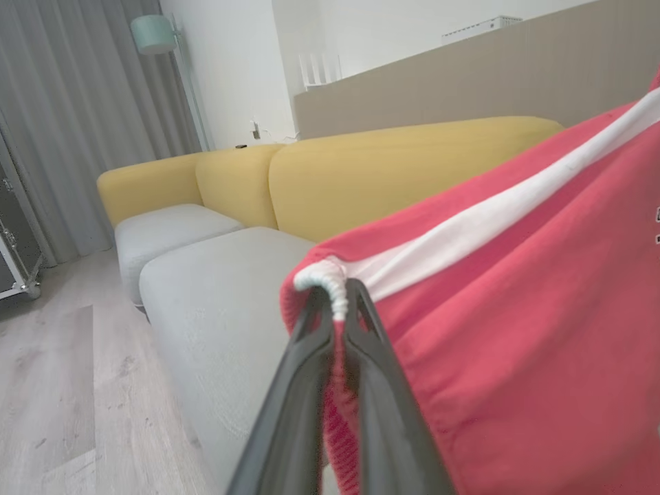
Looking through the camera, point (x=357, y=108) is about 1.36 meters away.
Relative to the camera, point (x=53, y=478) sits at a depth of 0.81 meters.
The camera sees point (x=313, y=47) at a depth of 1.73 meters.
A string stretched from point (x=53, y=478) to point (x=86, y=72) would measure 2.98 meters.
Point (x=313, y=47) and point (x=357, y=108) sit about 0.62 meters from each other.
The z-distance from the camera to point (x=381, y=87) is 1.22 meters.
